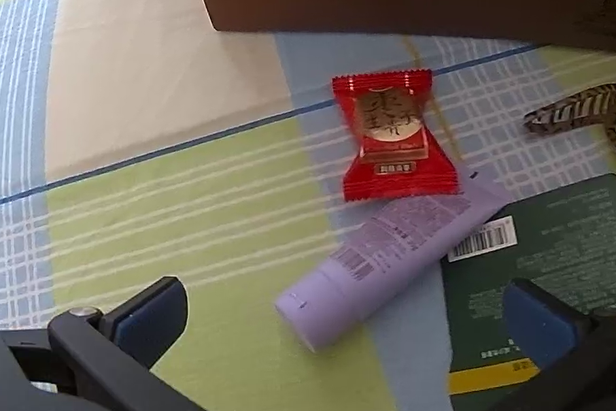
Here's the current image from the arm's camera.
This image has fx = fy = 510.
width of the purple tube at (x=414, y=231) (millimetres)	31
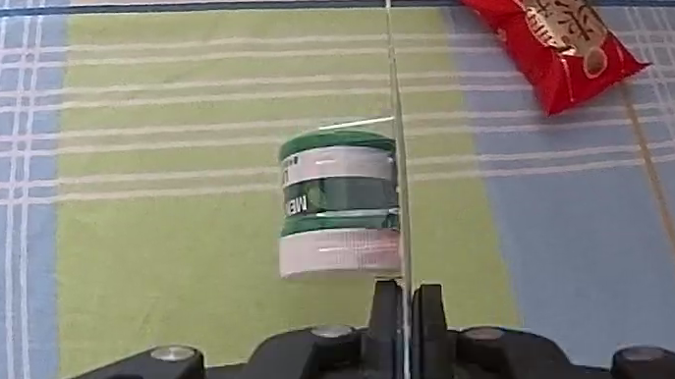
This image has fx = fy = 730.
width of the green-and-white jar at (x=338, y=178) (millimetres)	23
